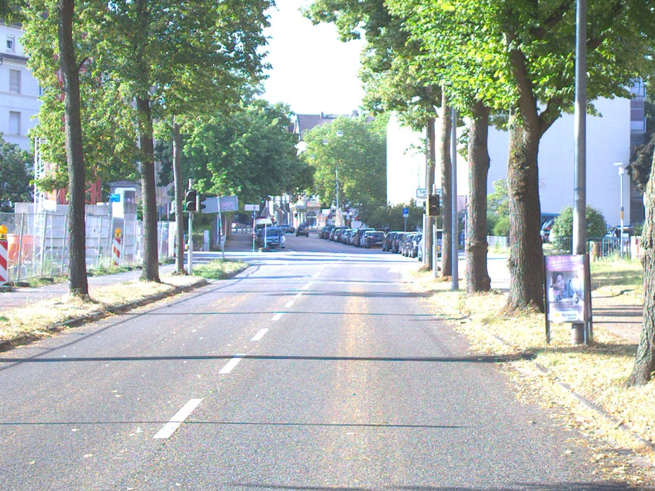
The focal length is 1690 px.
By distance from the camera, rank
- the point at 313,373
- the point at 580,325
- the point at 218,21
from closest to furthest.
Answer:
the point at 313,373, the point at 580,325, the point at 218,21

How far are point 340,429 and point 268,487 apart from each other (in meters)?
3.32

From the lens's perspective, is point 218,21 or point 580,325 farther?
point 218,21

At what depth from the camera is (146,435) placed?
13398 mm

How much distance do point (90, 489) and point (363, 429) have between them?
3652 mm

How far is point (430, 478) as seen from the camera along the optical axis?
35.9 feet

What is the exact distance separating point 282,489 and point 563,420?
4488mm

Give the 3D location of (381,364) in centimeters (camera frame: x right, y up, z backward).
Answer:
(67, -147, -2097)

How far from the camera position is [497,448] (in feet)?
41.2

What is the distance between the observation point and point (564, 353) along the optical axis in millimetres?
21826

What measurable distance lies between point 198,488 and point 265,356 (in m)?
12.0

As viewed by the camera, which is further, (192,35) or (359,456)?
(192,35)

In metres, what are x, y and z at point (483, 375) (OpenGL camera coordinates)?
(1.80, -1.49, -19.39)

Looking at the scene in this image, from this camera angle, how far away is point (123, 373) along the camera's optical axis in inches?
788

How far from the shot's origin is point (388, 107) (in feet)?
212

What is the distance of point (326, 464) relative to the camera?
37.8ft

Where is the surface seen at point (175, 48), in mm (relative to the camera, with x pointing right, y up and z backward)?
(-3993, 5144, -44638)

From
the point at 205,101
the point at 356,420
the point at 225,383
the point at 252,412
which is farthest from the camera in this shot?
the point at 205,101

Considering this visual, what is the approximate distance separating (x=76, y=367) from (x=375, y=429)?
8.04 meters

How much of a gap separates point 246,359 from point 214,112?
92.5ft

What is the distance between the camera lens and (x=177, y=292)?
147 feet

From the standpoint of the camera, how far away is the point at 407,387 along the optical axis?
17.8 m

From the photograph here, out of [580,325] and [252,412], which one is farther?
[580,325]
